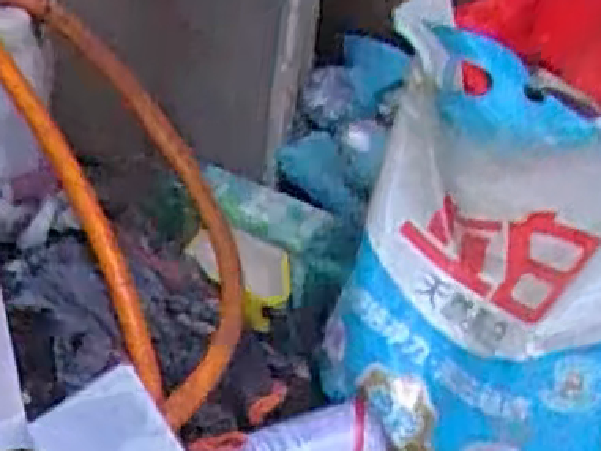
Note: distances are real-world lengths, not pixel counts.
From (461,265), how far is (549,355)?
10.9 cm

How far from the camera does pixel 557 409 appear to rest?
30.53 inches

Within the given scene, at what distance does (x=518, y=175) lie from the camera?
0.761m

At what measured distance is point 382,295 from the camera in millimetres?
850

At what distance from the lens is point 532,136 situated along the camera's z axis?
2.429 ft

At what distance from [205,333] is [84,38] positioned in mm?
289

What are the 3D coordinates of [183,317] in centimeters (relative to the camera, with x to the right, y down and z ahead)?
(-9.8, 7.7, 90.2)

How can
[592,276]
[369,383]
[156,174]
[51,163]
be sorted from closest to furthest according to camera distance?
[592,276], [369,383], [51,163], [156,174]

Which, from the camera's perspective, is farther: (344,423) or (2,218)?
(2,218)

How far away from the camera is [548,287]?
79.6cm

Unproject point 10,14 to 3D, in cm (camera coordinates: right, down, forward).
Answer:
(-25.8, -18.7, 97.0)

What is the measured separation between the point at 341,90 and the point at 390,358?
0.345 metres

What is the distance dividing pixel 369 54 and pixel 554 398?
17.81 inches

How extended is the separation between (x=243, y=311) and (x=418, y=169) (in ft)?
0.718

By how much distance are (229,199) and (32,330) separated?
9.73 inches

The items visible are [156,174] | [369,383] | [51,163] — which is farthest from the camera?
[156,174]

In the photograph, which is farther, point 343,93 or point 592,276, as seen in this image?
point 343,93

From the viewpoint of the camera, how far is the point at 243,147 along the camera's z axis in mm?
1378

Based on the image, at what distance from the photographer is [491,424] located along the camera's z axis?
77.4 centimetres

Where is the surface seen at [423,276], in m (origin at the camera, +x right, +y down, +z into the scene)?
(0.095, 0.040, 0.844)

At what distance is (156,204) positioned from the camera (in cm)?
111.9

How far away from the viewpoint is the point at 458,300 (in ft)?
2.750

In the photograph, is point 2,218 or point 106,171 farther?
point 106,171
